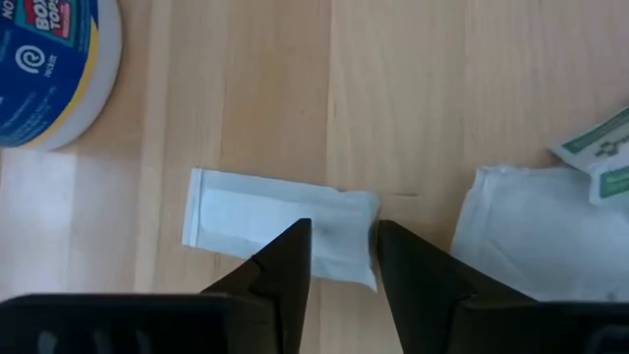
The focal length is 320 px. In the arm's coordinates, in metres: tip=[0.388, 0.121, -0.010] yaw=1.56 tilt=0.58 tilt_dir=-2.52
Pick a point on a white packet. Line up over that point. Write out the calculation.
White packet: pixel (595, 151)
Where the gripper would land: (346, 235)
Gap right in the picture ≈ 0.069 m
Gap up in the picture ≈ 0.024 m
Picture right, in the arm's axes = (cos(yaw), sin(yaw)) = (cos(1.56), sin(1.56)) = (0.011, 1.000)
Picture up, in the arm's axes = (-sin(yaw), cos(yaw)) = (-1.000, 0.011)
Move = gap right * picture right + gap up * picture up = 0.069 * (0.011, 1.000) + 0.024 * (-1.000, 0.011) = (-0.023, 0.069) m
Goal = tip + move = (0.388, 0.121) + (-0.023, 0.069) = (0.365, 0.190) m
Distance to move = sqrt((-0.023)^2 + 0.069^2) = 0.073 m
Lined up before moving (within 0.02 m)? 0.073 >= 0.02, so no
